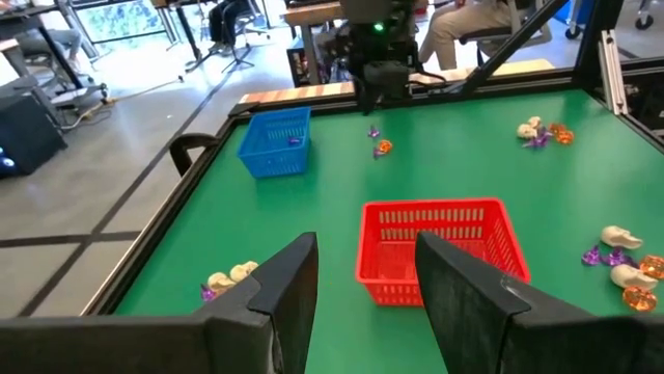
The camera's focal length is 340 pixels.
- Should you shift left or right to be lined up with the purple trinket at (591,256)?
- right
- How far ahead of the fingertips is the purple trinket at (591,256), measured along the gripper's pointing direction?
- 21.2 centimetres
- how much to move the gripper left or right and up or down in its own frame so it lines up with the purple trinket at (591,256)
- 26.2 centimetres to the right, 13.1 centimetres down
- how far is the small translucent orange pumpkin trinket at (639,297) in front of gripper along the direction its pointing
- 15.8 centimetres
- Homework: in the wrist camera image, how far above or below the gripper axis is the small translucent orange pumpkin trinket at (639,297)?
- 14.2 centimetres down
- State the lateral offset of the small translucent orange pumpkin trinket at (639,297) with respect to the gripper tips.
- 26.9 centimetres to the right
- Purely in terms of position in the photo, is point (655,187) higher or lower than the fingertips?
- higher
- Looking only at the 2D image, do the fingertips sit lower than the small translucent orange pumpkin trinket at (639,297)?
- no
